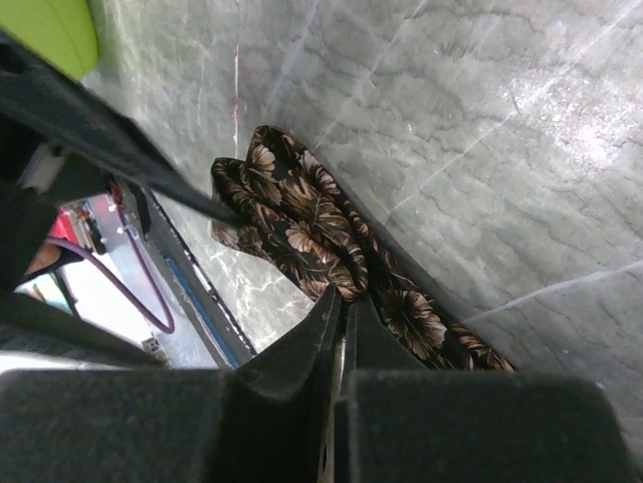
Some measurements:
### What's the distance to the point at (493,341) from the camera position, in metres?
0.121 m

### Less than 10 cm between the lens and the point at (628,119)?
yes

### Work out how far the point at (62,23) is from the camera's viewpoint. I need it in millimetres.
334 mm

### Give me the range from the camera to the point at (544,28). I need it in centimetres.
7.9 cm

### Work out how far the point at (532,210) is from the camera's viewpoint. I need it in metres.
0.095 m

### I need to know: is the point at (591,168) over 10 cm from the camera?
no

